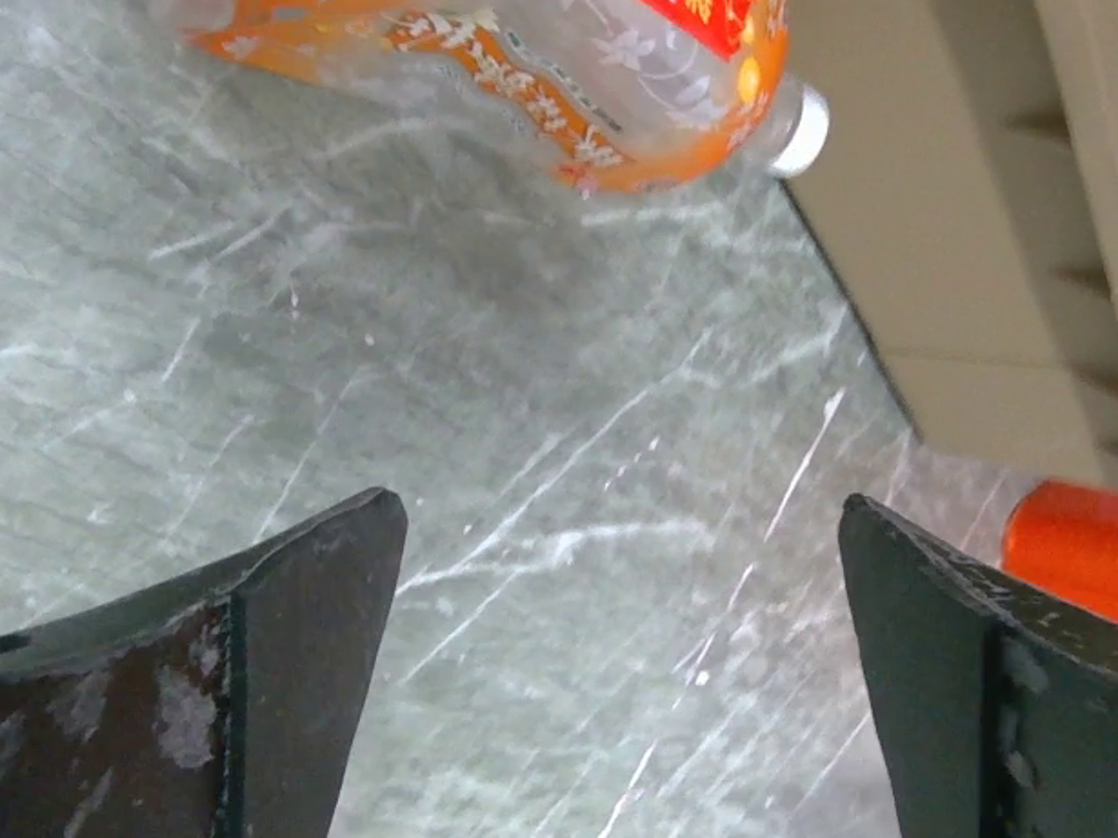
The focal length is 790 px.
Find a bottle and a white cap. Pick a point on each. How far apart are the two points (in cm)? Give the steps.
Bottle: pixel (617, 77), depth ~ 18.8 cm
White cap: pixel (795, 159), depth ~ 27.2 cm
Gap across the image ~ 5.9 cm
Depth gap = 27.2 - 18.8 = 8.4 cm
Distance = sqrt(gap across the image**2 + depth gap**2) = sqrt(5.9**2 + 8.4**2) = 10.3 cm
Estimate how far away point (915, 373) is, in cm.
44.2
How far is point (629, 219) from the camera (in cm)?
32.5
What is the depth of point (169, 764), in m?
0.08
